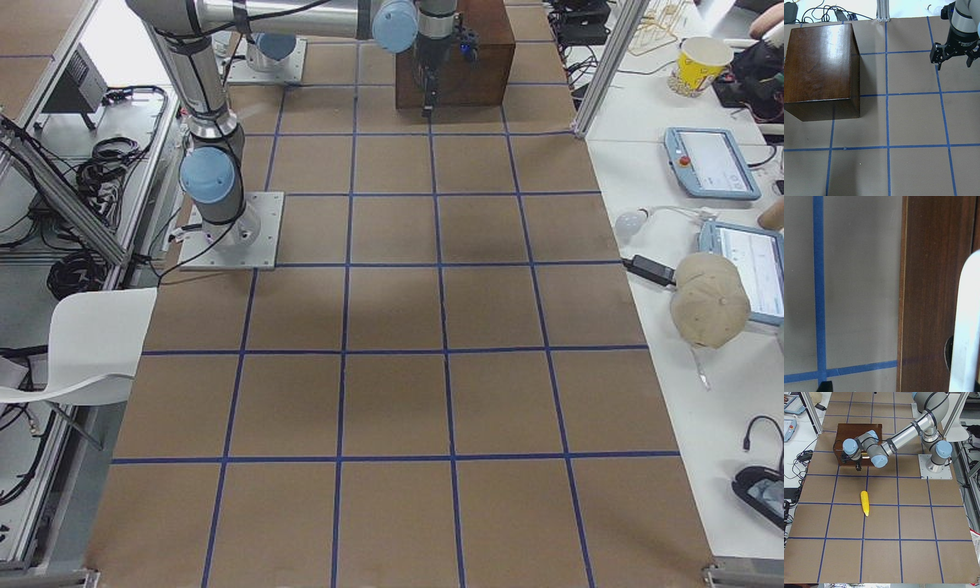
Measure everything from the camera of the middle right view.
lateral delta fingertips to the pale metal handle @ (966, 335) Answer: Right 3.7 cm
